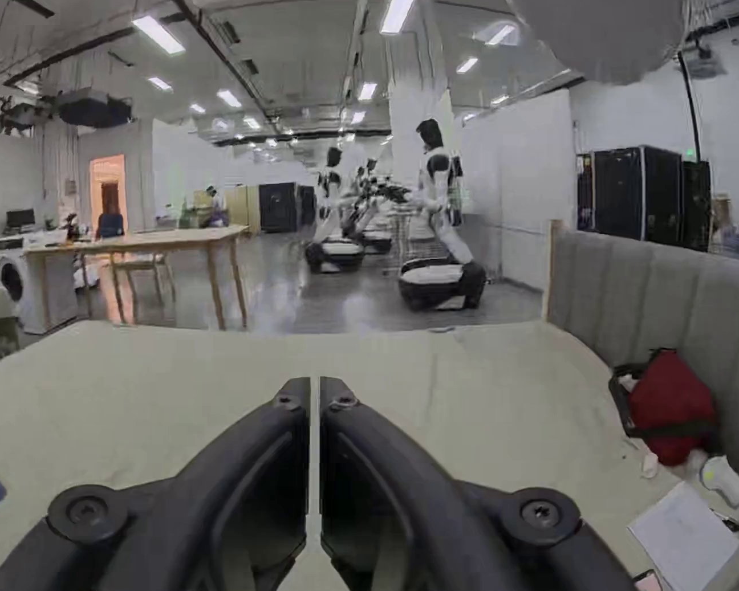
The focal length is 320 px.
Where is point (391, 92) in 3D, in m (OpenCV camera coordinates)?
(0.526, -3.694, 5.187)

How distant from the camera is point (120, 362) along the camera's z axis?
32.27 inches

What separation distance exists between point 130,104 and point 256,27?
11.244ft

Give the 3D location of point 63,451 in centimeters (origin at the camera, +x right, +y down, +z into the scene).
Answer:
(-60.1, 36.5, 41.7)

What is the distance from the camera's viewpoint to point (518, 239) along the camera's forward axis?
2947mm

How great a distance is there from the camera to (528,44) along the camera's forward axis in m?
5.75

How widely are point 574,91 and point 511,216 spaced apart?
6602 mm

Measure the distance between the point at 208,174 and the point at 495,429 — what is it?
862.9 centimetres

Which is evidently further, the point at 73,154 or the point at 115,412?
the point at 73,154

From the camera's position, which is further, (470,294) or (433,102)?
(433,102)

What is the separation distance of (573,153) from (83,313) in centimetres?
458.1

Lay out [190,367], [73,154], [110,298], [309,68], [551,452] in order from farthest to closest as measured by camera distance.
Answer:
[309,68]
[73,154]
[110,298]
[190,367]
[551,452]

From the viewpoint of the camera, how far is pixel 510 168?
2848mm

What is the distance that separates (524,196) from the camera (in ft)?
8.98

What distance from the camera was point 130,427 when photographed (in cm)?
55.5

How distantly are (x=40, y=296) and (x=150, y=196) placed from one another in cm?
494.1

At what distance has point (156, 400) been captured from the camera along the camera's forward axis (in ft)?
2.21

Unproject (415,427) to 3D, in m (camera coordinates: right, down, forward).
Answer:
(0.104, 0.281, 0.657)

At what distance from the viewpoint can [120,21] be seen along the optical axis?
3.02m

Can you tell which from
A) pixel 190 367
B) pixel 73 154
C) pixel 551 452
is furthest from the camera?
pixel 73 154

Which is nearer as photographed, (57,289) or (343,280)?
(57,289)

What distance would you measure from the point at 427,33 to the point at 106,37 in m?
5.64

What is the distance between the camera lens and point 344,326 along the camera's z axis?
240.3cm
